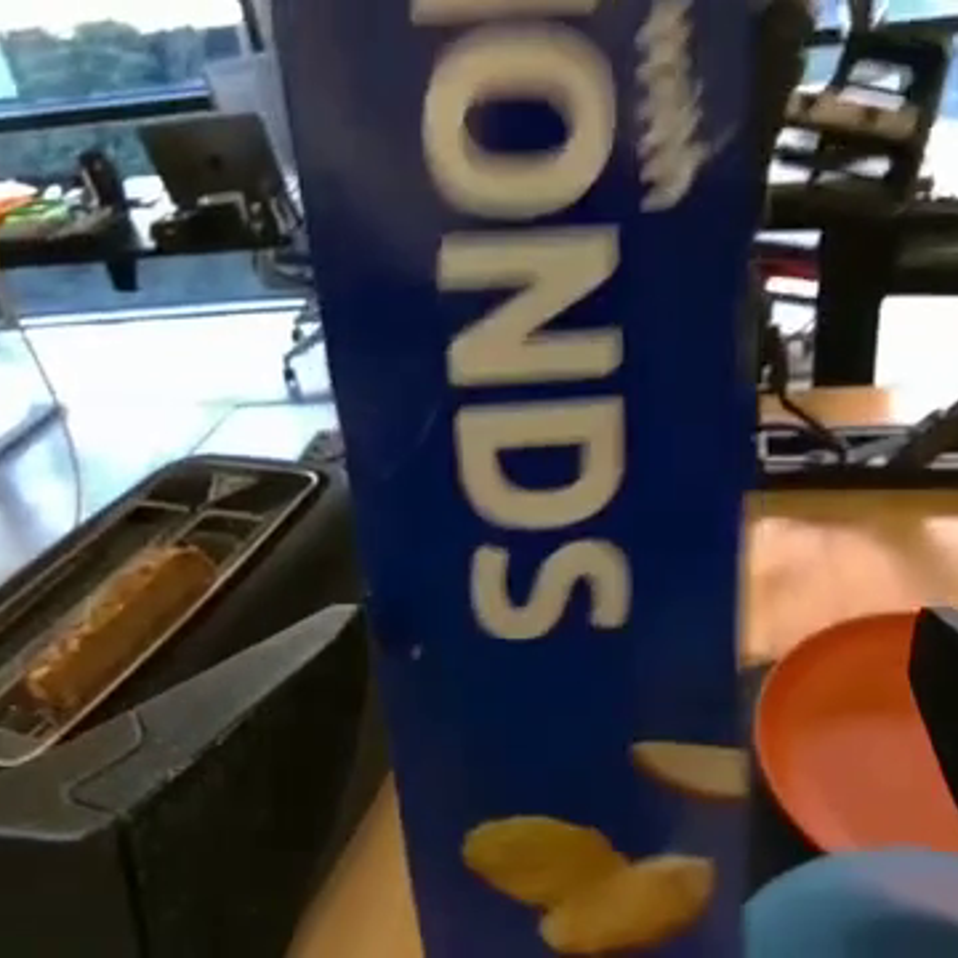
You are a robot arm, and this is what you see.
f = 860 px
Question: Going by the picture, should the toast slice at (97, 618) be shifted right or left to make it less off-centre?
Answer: right

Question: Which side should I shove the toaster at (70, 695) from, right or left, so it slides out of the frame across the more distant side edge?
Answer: left

